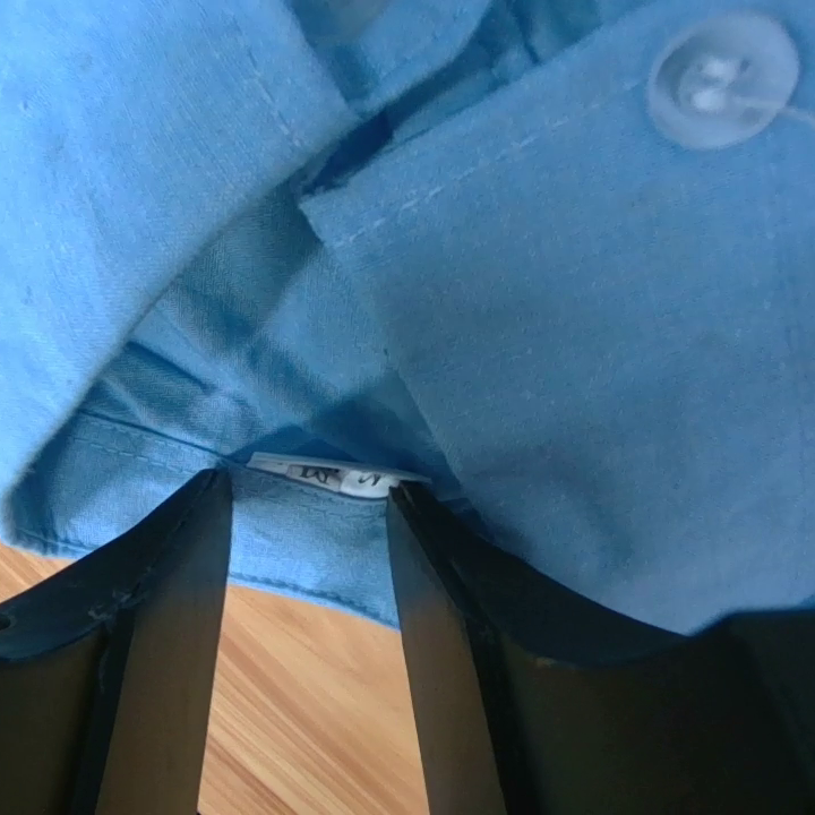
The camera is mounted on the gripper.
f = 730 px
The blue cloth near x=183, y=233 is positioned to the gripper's left.
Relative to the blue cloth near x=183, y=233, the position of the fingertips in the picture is lower.
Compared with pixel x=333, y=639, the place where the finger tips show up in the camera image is higher.
